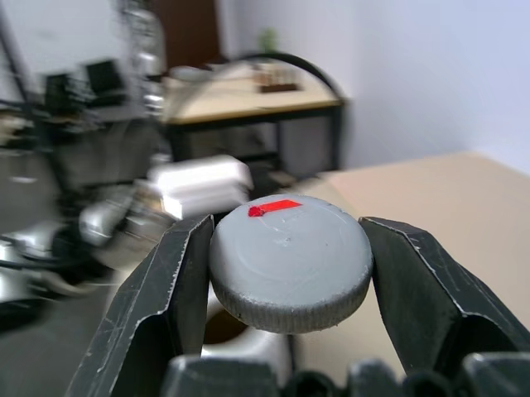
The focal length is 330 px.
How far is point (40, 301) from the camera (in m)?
0.30
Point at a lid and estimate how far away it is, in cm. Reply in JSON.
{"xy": [290, 260], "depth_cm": 8.7}
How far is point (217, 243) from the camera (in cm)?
9.2
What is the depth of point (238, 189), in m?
0.15
